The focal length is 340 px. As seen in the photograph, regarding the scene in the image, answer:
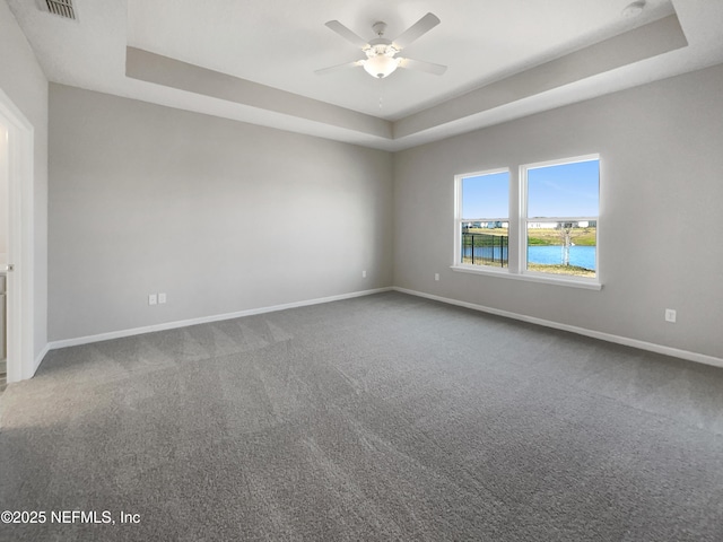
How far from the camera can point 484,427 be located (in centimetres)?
212

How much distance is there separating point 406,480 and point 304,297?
3.90m

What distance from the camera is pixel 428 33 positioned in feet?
9.73

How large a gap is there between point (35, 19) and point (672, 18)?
187 inches

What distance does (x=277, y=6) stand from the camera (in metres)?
2.60

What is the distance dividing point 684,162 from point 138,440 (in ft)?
15.9

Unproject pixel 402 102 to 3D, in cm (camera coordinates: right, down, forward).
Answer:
(56, -228, 459)

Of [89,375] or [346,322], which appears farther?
[346,322]

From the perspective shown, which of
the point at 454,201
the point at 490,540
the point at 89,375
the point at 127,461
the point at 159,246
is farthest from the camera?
the point at 454,201

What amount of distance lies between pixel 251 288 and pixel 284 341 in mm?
1424

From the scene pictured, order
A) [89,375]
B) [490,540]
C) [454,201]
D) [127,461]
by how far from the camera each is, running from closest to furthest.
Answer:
[490,540]
[127,461]
[89,375]
[454,201]

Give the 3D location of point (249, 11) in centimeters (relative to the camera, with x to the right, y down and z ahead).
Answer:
(-88, -203, 267)

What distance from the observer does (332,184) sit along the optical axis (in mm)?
5531

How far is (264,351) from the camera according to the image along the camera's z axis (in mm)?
3385

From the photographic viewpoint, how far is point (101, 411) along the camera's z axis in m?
2.28

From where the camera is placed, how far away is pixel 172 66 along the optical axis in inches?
135

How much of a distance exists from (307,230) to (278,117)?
1655 millimetres

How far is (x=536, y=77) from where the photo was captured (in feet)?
11.7

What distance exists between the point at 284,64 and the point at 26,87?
2121mm

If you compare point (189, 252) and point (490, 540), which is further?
point (189, 252)

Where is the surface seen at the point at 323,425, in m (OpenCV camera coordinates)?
(-0.24, 0.97, 2.13)

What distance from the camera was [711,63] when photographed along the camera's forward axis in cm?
294

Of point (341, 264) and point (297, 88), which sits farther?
point (341, 264)
